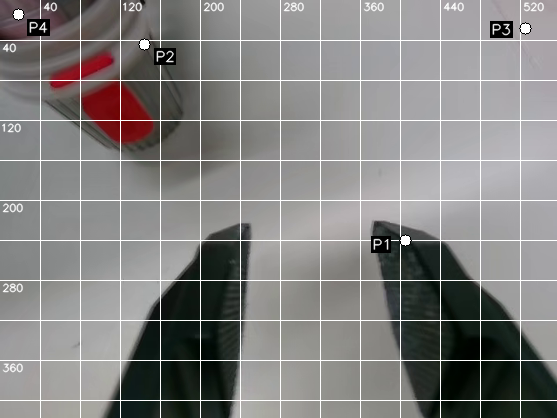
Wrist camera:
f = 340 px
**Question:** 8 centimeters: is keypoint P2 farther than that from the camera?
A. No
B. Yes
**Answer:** B. Yes

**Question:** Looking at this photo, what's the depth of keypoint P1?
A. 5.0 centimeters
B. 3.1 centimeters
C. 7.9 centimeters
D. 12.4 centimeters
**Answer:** C. 7.9 centimeters

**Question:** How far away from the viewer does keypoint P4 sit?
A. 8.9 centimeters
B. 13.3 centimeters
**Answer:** A. 8.9 centimeters

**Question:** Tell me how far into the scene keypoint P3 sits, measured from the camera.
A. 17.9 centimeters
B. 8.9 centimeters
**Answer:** A. 17.9 centimeters

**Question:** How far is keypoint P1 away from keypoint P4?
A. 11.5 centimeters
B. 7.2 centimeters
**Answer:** A. 11.5 centimeters

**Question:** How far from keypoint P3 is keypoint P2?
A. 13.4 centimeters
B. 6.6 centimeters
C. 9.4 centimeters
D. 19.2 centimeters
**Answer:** D. 19.2 centimeters

